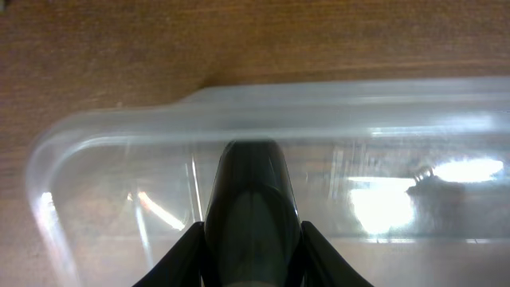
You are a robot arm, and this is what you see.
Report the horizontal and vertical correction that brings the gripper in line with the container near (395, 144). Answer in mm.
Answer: 87 mm to the right and 2 mm up
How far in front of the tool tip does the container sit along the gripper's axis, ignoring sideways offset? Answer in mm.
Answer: 72 mm
